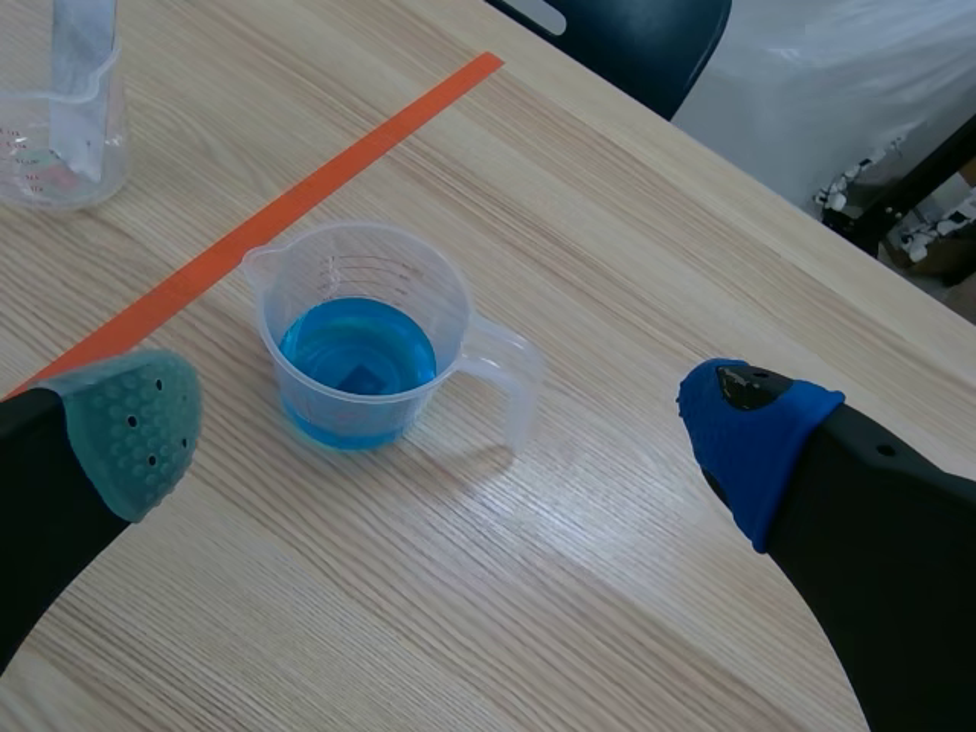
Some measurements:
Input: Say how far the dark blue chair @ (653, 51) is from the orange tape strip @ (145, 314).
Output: about 22 inches
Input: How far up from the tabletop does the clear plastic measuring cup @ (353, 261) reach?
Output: about 3 inches
